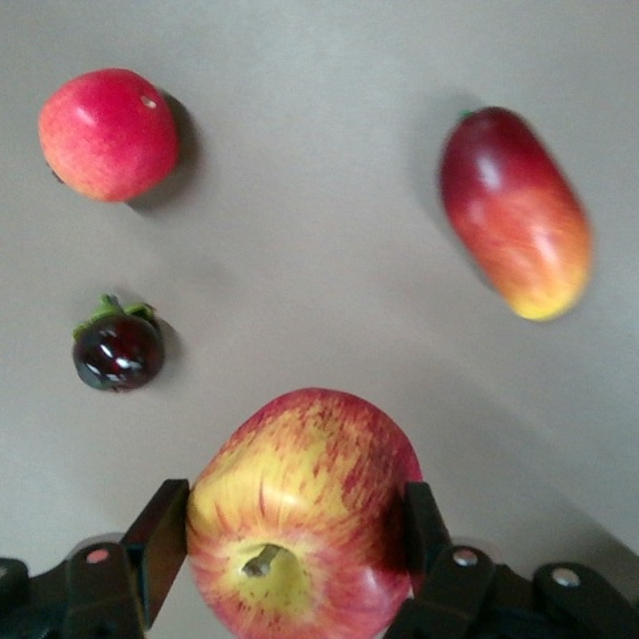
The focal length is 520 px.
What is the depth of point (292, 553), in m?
0.138
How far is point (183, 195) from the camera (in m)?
0.357
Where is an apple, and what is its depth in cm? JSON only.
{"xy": [298, 551], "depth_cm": 12.8}
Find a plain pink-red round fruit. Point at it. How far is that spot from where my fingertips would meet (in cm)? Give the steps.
Where the fingertips would meet: at (295, 520), depth ≈ 16.4 cm
Plain pink-red round fruit: at (108, 136), depth ≈ 28.6 cm
Ahead = object depth − fingertip depth = 28.6 − 16.4 = 12.2 cm
Right of the fingertips ≈ -11.2 cm
Down from the fingertips ≈ -16.8 cm
Straight-line distance = √(ahead² + right² + down²) = √(12.2² + (-11.2)² + (-16.8)²) = 23.6 cm
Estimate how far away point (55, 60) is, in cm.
35.1
